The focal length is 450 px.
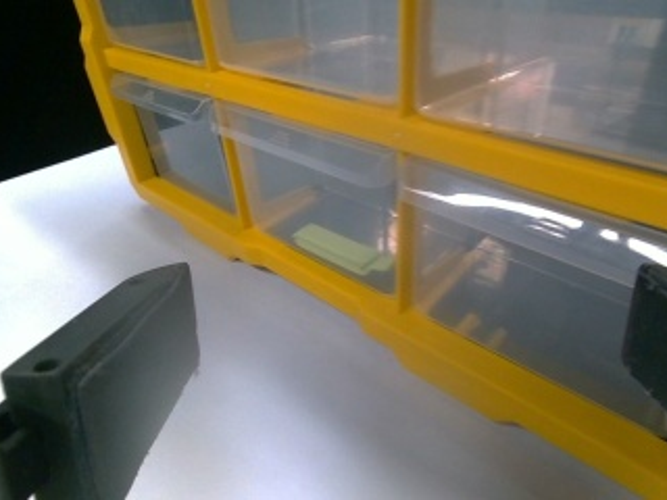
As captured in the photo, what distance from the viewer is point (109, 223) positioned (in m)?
0.351

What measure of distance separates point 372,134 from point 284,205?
95 mm

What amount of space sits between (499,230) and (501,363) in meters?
0.068

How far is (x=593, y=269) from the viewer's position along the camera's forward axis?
0.129 metres

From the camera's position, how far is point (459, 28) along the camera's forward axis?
13.9 centimetres

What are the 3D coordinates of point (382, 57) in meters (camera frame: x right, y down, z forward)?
(0.018, -0.071, 0.165)

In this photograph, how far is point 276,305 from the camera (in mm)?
262

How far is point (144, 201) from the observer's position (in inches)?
14.89

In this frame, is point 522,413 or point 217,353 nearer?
point 522,413

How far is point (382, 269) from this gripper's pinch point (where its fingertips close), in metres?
0.109

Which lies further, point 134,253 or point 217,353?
point 134,253

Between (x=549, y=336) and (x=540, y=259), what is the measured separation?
32mm

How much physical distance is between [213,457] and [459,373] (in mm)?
108

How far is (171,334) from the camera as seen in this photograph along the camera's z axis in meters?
0.084

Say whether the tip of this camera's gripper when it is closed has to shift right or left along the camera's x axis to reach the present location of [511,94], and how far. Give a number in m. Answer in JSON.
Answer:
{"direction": "right", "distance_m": 0.037}

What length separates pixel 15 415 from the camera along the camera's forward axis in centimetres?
6.1

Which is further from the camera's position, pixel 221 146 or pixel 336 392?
pixel 221 146

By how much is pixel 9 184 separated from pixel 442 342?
1.360ft

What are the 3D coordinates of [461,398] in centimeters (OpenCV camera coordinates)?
(5.7, 6.6, 19.7)

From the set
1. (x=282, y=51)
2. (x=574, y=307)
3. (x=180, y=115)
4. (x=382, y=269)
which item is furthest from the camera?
(x=180, y=115)

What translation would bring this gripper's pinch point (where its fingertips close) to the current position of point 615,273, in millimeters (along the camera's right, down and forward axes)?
(64, -1, 13)

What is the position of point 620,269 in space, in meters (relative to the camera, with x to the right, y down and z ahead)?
(0.083, 0.006, 0.124)

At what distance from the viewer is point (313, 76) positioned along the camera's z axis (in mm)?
191

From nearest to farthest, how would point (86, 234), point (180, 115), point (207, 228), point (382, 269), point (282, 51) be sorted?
point (282, 51) < point (382, 269) < point (180, 115) < point (207, 228) < point (86, 234)

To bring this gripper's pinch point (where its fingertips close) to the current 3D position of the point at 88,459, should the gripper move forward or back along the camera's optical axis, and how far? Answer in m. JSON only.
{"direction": "back", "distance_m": 0.048}

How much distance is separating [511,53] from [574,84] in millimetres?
21

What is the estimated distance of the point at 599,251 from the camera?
127mm
